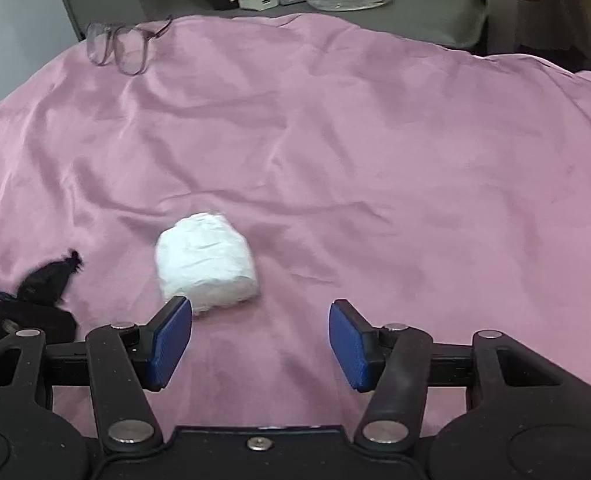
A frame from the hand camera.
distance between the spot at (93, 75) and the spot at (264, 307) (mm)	338
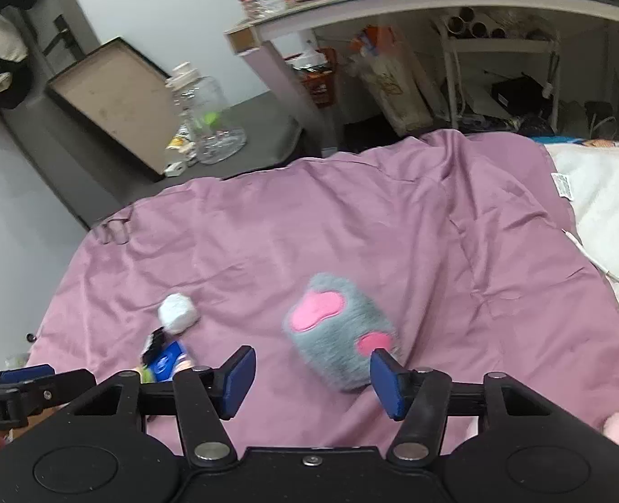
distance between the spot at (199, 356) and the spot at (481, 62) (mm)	975
